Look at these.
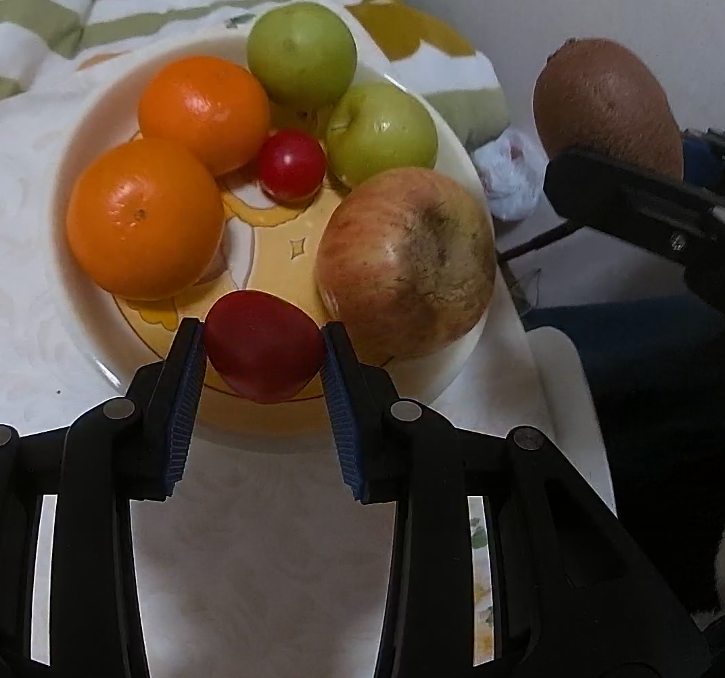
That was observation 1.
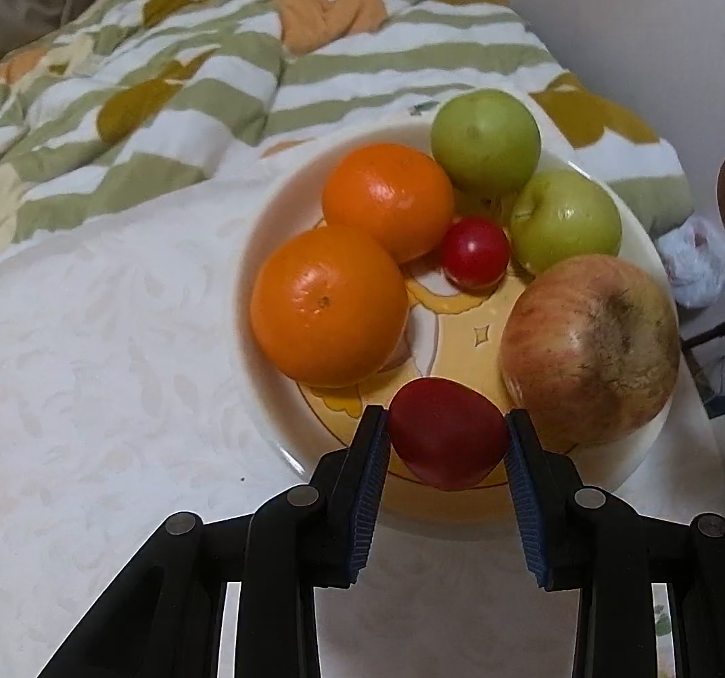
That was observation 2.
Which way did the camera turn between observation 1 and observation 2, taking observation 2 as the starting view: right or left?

right

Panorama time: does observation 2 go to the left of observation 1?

yes

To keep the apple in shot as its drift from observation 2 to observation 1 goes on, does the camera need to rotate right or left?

left

